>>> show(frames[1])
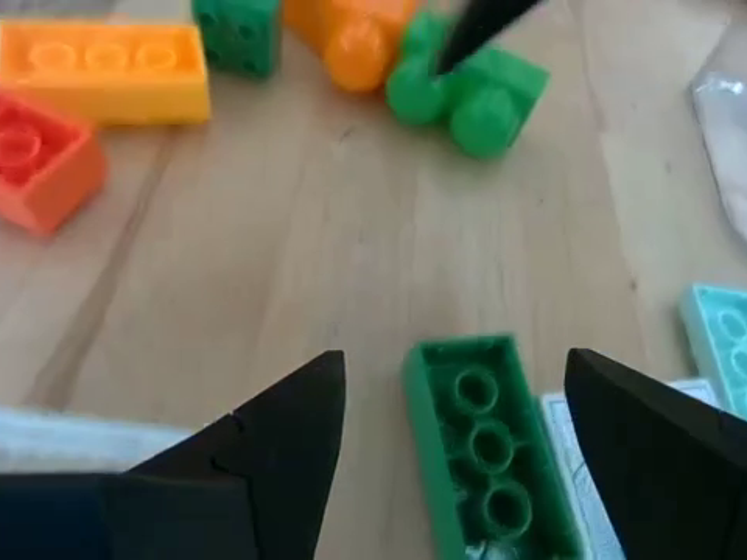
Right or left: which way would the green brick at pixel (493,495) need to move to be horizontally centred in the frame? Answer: Left.
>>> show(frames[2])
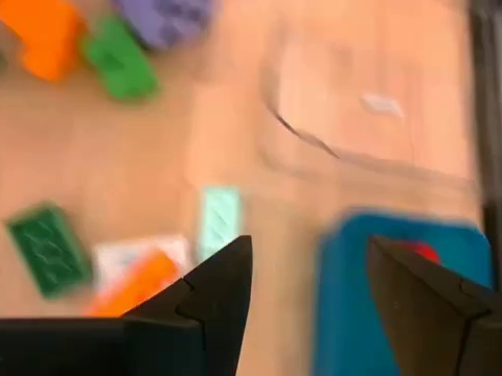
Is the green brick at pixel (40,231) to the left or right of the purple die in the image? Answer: Left.
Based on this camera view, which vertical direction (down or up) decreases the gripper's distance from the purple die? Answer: Up.
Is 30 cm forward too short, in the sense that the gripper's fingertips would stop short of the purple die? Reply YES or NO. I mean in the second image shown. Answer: NO.
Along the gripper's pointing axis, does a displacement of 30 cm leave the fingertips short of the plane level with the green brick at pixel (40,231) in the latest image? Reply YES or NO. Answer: NO.
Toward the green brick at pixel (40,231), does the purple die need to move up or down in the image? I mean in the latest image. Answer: Down.
